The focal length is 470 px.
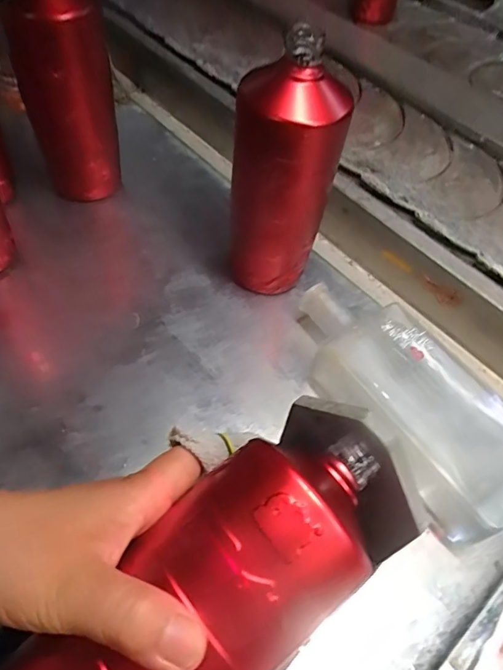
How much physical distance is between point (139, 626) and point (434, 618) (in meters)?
0.232

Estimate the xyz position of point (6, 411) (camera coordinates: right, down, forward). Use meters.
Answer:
(-0.177, 0.055, 0.339)

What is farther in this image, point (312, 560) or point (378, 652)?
point (378, 652)

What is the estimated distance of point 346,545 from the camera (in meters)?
0.205

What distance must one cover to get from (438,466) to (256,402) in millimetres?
139

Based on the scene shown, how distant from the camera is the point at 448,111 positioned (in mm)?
644

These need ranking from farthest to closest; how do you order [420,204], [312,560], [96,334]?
[420,204], [96,334], [312,560]

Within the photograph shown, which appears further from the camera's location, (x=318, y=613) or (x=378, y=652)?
(x=378, y=652)

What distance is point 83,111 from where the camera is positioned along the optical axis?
1.751ft

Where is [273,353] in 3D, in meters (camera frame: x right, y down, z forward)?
(0.019, 0.016, 0.397)

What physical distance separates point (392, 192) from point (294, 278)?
0.509ft

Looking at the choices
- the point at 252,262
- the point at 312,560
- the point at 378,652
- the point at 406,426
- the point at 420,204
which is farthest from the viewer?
the point at 420,204

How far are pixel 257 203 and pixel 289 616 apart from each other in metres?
0.300

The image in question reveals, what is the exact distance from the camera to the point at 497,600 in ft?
0.950

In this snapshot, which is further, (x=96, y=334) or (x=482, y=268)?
(x=482, y=268)

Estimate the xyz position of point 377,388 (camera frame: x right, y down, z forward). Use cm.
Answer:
(9.5, 4.0, 35.3)

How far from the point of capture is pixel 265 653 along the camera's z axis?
0.194 m

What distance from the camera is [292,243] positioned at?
1.339 ft

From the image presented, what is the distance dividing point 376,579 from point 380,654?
0.042 metres

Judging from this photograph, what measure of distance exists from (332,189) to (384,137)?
0.226 metres

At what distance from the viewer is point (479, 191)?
54.2cm

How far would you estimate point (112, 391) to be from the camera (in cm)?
36.0

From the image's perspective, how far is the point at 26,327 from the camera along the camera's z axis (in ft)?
1.251
